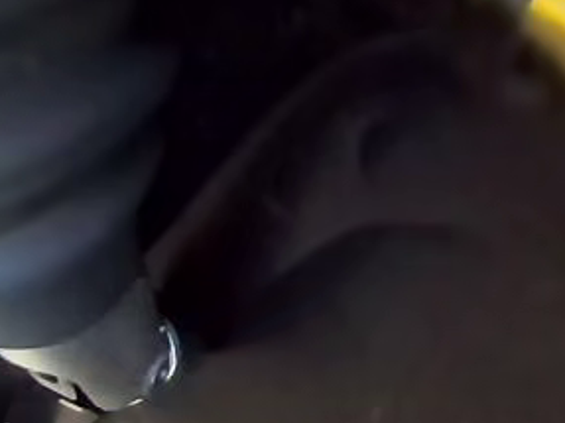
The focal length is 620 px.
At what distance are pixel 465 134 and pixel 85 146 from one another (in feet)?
0.221

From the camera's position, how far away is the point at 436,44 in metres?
0.113

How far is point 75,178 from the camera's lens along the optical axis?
0.070 metres

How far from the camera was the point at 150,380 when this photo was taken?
106 mm

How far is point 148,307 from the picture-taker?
0.096m

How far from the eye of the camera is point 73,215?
0.073 meters

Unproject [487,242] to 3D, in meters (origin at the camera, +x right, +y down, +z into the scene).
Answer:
(0.035, 0.005, 0.104)

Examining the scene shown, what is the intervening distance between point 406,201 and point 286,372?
0.120 ft

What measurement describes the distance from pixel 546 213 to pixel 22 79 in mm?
82

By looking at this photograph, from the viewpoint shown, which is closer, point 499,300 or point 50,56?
point 50,56

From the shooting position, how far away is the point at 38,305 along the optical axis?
7.9 cm

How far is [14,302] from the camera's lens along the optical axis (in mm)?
77

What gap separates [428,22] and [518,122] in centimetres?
2.3

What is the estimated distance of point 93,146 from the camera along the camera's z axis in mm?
69

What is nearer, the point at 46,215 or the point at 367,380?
the point at 46,215

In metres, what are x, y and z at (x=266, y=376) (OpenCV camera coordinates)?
(-0.003, 0.029, 0.107)

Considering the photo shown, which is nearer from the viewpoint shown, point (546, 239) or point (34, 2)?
point (34, 2)

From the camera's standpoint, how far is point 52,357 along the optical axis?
88mm

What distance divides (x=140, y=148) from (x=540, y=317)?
0.068 metres

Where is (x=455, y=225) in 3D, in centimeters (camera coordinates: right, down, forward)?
(3.0, 0.2, 10.6)

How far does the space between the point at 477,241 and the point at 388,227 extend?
15 millimetres
